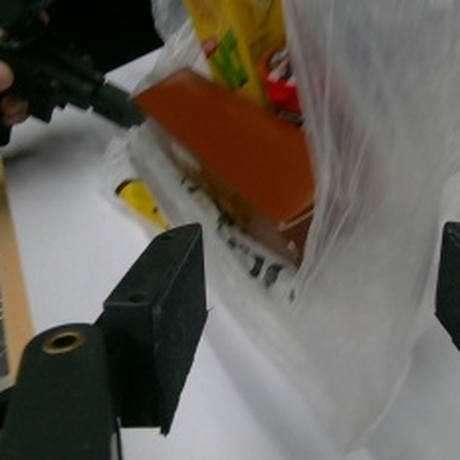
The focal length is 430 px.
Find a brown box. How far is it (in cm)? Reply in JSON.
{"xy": [248, 167], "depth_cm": 21.2}
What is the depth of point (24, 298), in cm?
27.6
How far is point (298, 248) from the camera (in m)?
0.189
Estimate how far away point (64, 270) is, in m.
0.272
